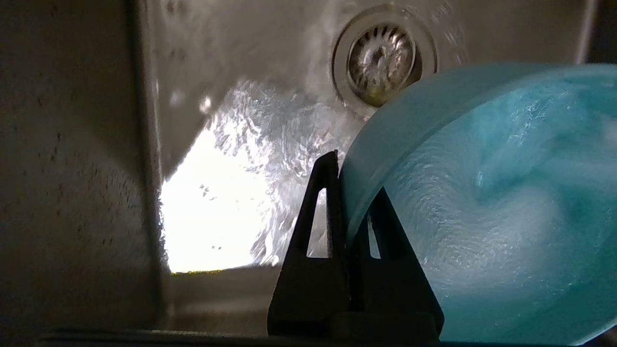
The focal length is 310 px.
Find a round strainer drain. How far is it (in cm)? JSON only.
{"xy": [384, 57], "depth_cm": 32.1}
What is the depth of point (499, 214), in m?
0.15
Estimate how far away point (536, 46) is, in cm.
34.2
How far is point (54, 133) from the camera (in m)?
0.17
